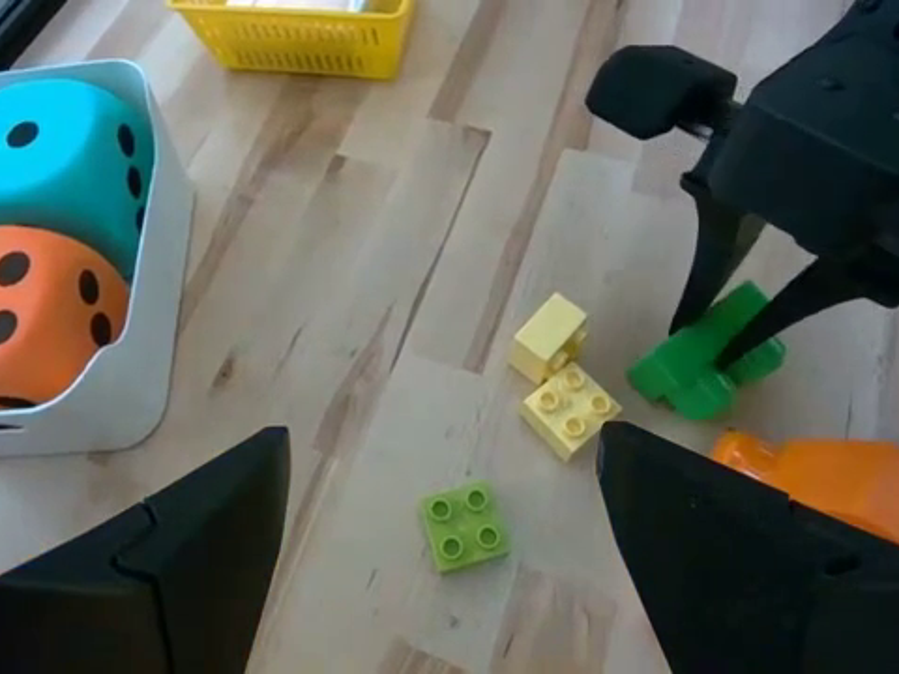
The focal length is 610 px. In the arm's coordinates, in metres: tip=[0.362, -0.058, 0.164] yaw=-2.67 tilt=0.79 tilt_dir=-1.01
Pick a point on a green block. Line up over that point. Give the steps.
Green block: pixel (465, 527)
Where the gripper would land: (450, 550)
Error right in the picture ~ 0.007 m
Error up in the picture ~ 0.009 m
Picture right, in the arm's axes = (cos(yaw), sin(yaw)) = (cos(-2.67), sin(-2.67)) = (-0.891, -0.454)
Picture up, in the arm's axes = (-sin(yaw), cos(yaw)) = (0.454, -0.891)
Move = error right * picture right + error up * picture up = 0.007 * (-0.891, -0.454) + 0.009 * (0.454, -0.891) = (-0.002, -0.011) m
New position = tip + move = (0.362, -0.058) + (-0.002, -0.011) = (0.360, -0.069) m
Distance to move = sqrt((-0.002)**2 + (-0.011)**2) = 0.011 m
Already lined up (within 0.02 m)? 0.011 < 0.02, so yes
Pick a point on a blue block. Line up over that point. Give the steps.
Blue block: pixel (49, 160)
Where the gripper would land: (450, 550)
Error right in the picture ~ -0.181 m
Error up in the picture ~ 0.170 m
Picture right, in the arm's axes = (cos(yaw), sin(yaw)) = (cos(-2.67), sin(-2.67)) = (-0.891, -0.454)
Picture up, in the arm's axes = (-sin(yaw), cos(yaw)) = (0.454, -0.891)
Move = error right * picture right + error up * picture up = -0.181 * (-0.891, -0.454) + 0.170 * (0.454, -0.891) = (0.238, -0.069) m
New position = tip + move = (0.362, -0.058) + (0.238, -0.069) = (0.600, -0.127) m
Distance to move = sqrt(0.238**2 + (-0.069)**2) = 0.248 m
Already lined up (within 0.02 m)? 0.248 >= 0.02, so no
